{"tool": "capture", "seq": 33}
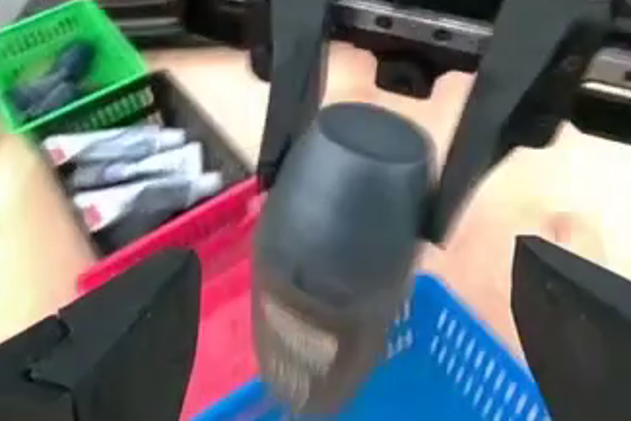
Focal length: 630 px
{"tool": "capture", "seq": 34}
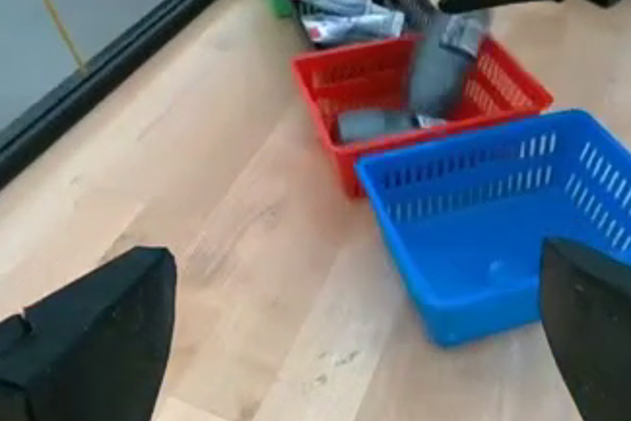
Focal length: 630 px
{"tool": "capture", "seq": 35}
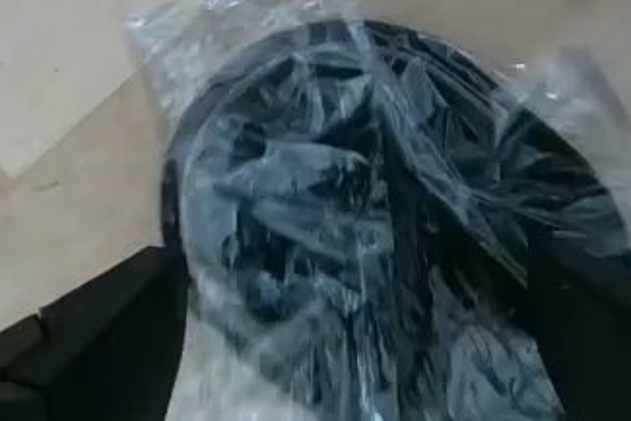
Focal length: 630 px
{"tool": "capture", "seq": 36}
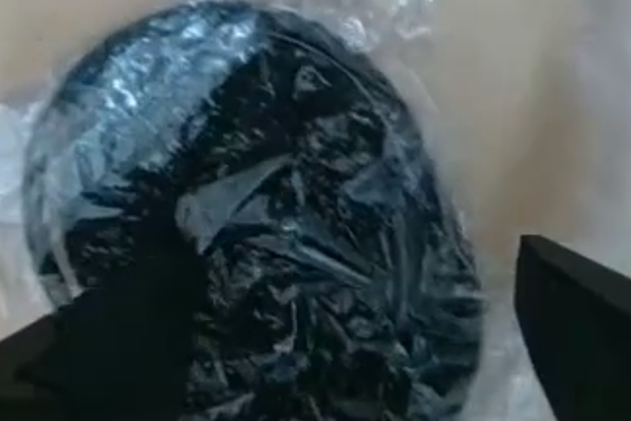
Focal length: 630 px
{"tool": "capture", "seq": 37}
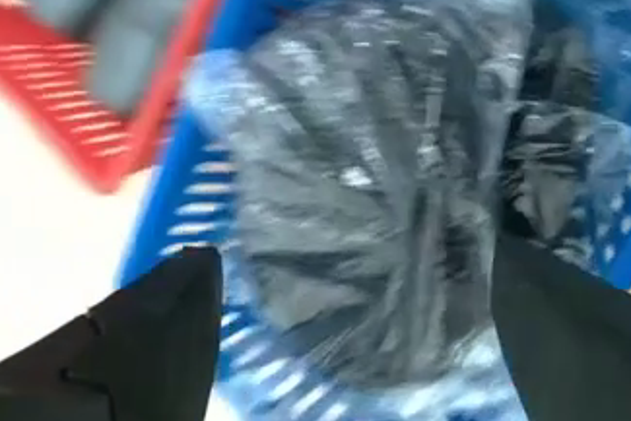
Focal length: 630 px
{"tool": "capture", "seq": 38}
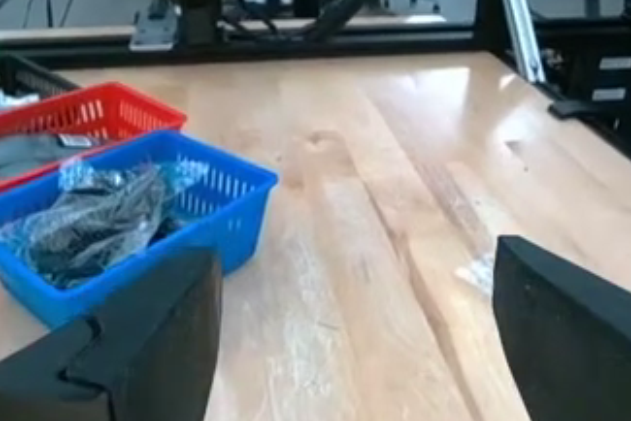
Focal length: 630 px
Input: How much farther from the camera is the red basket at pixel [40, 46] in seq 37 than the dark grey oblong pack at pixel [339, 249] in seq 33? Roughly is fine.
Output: 9 centimetres
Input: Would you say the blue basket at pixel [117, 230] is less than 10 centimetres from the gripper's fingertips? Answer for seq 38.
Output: no
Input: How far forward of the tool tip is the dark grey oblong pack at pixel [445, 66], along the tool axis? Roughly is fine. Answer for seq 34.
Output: 33 centimetres
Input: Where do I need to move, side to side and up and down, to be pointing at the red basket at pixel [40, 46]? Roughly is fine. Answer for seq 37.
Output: left by 10 centimetres; up by 1 centimetre
